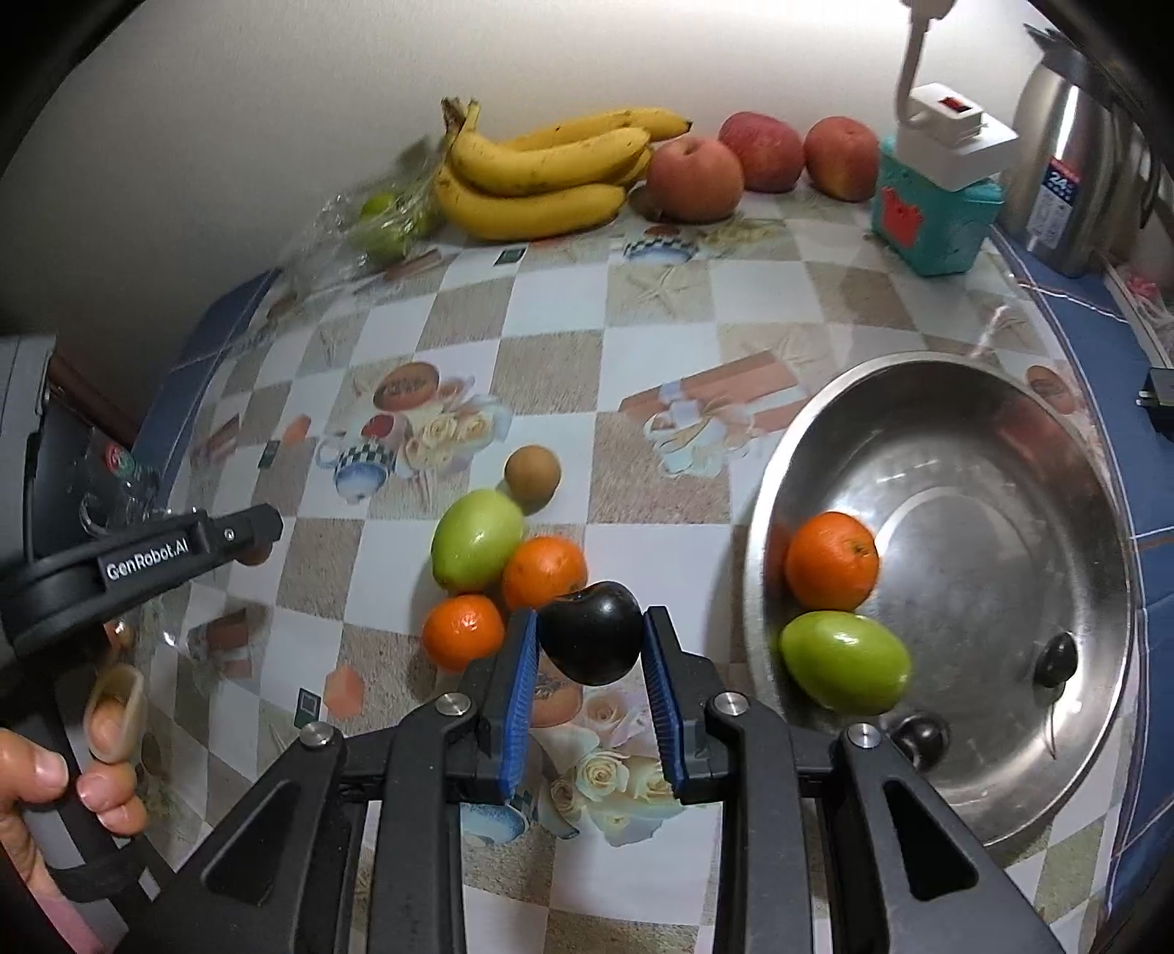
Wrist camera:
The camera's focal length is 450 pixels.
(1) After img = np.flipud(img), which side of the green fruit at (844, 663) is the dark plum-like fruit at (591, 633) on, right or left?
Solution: left
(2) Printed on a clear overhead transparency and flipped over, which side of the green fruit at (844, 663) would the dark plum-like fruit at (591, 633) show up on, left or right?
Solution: right
